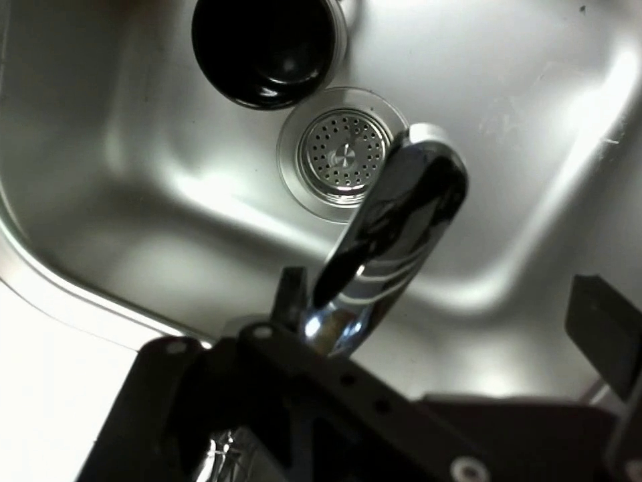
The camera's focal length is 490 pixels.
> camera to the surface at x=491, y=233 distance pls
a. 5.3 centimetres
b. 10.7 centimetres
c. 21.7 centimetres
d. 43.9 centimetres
d. 43.9 centimetres
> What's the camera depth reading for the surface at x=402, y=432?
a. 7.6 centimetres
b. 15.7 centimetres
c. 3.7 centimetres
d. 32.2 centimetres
a. 7.6 centimetres
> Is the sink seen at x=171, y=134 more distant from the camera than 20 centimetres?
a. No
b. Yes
b. Yes
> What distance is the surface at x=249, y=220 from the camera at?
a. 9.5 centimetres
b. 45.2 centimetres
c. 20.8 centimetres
b. 45.2 centimetres
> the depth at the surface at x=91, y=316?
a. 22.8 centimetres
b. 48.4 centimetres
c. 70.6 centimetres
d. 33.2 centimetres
d. 33.2 centimetres
